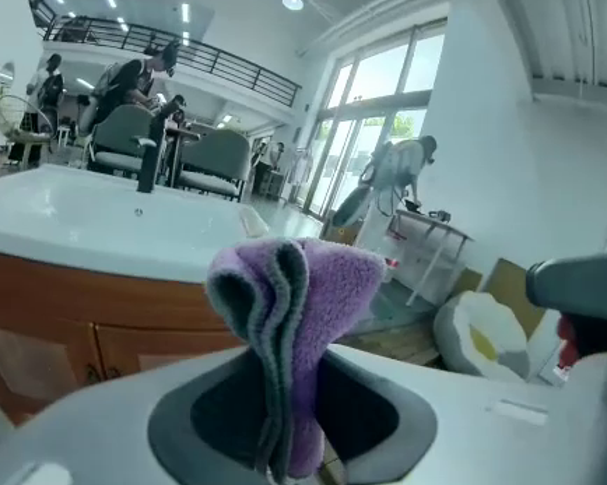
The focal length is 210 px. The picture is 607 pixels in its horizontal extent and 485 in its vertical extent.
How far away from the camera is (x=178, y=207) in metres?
0.424

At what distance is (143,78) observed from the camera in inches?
53.26

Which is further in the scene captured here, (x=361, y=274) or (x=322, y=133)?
(x=322, y=133)

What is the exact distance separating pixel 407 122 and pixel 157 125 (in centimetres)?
402.0

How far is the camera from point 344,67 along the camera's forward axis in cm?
482.3

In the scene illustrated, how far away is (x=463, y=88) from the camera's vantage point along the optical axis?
2045 millimetres

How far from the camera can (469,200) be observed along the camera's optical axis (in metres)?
2.023

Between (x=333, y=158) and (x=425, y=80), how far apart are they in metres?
2.536

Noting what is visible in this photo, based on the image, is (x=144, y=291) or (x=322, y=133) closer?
(x=144, y=291)

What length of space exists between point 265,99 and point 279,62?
1.302m

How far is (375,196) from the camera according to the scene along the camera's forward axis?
1.735 m

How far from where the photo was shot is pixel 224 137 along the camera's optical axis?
1136 mm

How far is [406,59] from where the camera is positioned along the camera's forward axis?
10.353 feet

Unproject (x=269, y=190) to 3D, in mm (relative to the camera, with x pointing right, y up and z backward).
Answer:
(-989, 1514, -5987)

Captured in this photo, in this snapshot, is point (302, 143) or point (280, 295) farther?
point (302, 143)

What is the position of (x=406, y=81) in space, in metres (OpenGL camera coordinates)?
(1.995, 3.049, -3.256)

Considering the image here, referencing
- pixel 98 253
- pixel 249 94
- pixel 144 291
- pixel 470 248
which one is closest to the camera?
pixel 98 253

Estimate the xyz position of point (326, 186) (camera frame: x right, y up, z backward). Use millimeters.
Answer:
(553, 1327, -4907)

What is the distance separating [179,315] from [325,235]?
8.771ft

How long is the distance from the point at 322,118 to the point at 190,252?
244.65 inches

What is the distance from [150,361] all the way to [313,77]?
724.4 cm

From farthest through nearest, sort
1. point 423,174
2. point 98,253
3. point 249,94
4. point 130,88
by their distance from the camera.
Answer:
point 249,94, point 423,174, point 130,88, point 98,253

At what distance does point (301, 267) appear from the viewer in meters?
0.084
